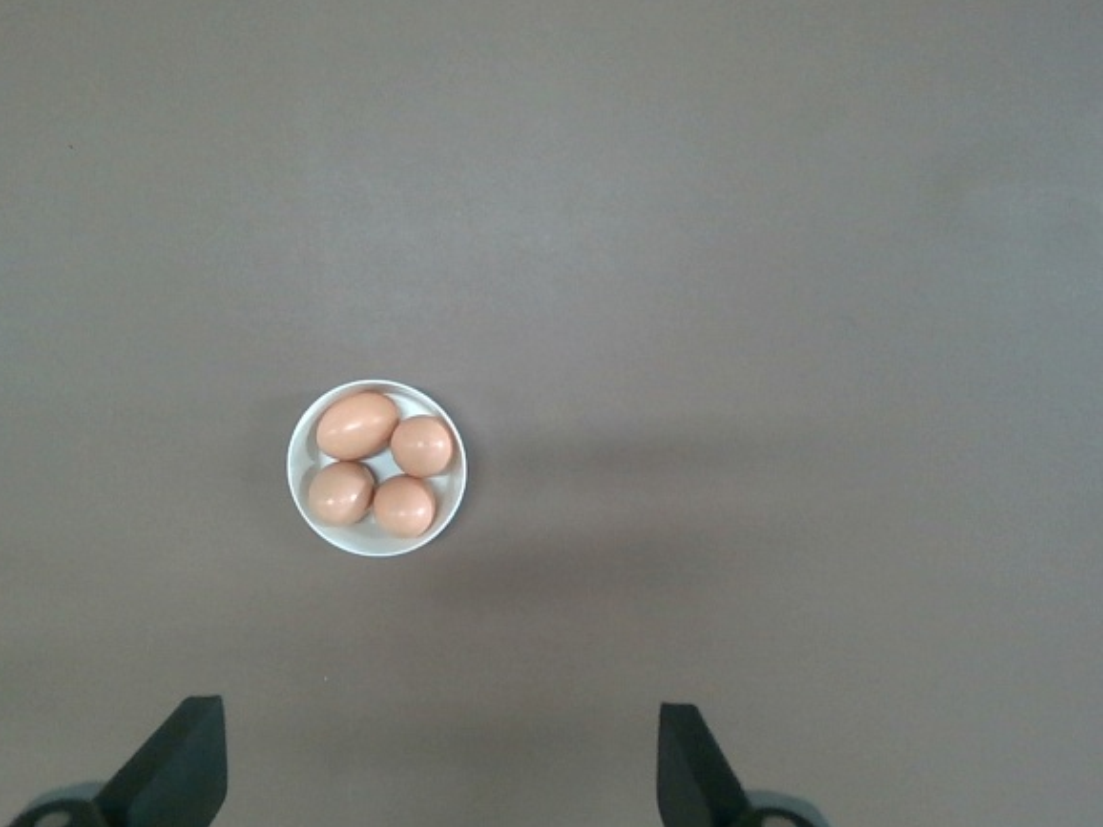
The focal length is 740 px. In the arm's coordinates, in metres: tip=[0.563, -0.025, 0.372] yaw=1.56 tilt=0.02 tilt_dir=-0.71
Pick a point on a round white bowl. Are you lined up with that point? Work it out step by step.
Round white bowl: pixel (455, 476)
Spot straight below the gripper: (484, 464)
Gap right in the image ~ -0.018 m
Gap up in the image ~ -0.002 m
Image right, in the arm's axes = (cos(yaw), sin(yaw)) = (cos(1.56), sin(1.56)) = (0.011, 1.000)
Image up, in the arm's axes = (-sin(yaw), cos(yaw)) = (-1.000, 0.011)
Move = gap right * image right + gap up * image up = -0.018 * (0.011, 1.000) + (-0.002) * (-1.000, 0.011) = (0.002, -0.018) m
Goal = tip + move = (0.563, -0.025) + (0.002, -0.018) = (0.565, -0.043) m
Length of the move = sqrt(0.002**2 + (-0.018)**2) = 0.018 m
Lined up (within 0.02 m)? 0.018 < 0.02, so yes
